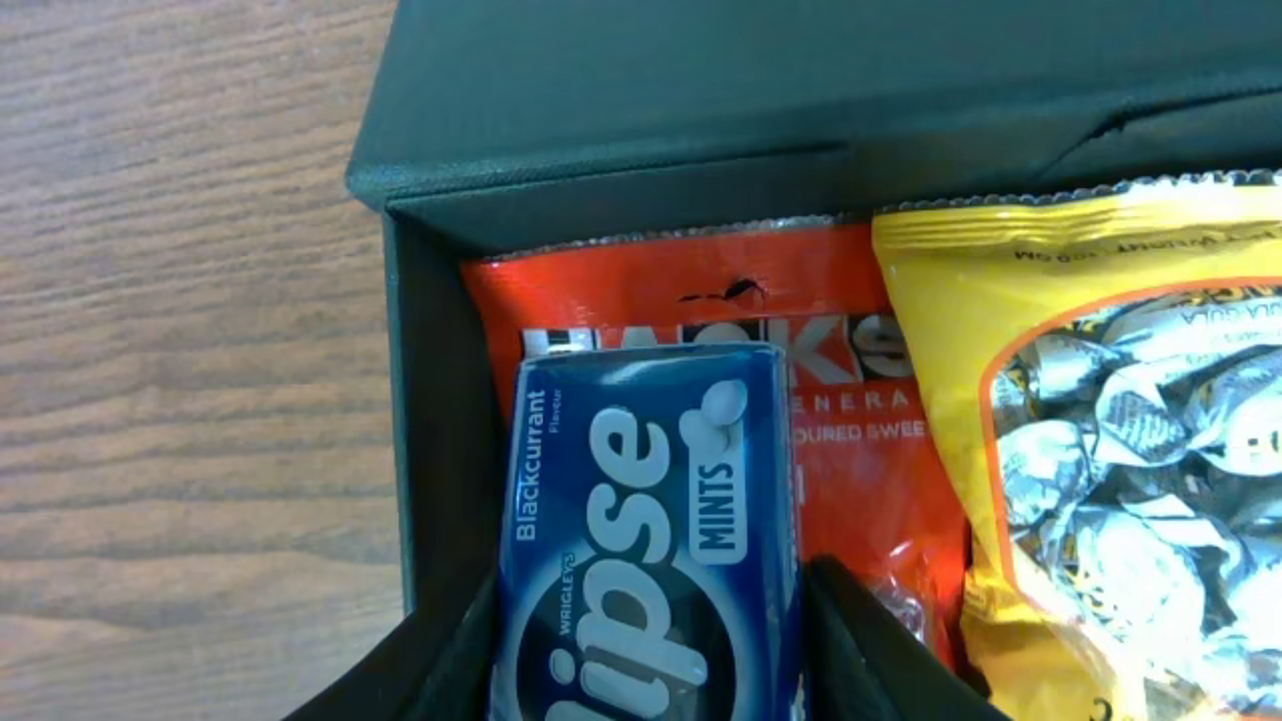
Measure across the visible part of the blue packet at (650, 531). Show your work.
Physical span ~ 3.6 cm
Edge pixels: (503, 531), (794, 531)
Apparent span = 794 - 503 = 291 px
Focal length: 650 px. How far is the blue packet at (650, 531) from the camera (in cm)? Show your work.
Distance = focal length * physical span / apparent span = 650 * 3.6 / 291 = 8.0 cm
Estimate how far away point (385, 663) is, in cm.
6.3
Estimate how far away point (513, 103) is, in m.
0.107
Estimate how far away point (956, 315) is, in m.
0.116
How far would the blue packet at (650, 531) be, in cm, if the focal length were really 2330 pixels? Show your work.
Distance = focal length * physical span / apparent span = 2330 * 3.6 / 291 = 28.8 cm
